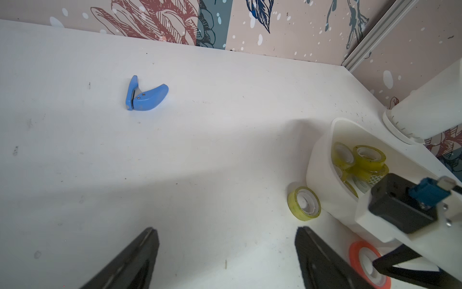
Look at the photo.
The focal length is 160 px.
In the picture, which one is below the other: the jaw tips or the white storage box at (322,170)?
the jaw tips
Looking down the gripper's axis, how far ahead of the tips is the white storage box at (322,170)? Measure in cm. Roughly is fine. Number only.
13
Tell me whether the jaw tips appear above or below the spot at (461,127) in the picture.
below
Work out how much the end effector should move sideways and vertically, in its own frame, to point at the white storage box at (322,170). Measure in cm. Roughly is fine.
right by 14 and down by 5
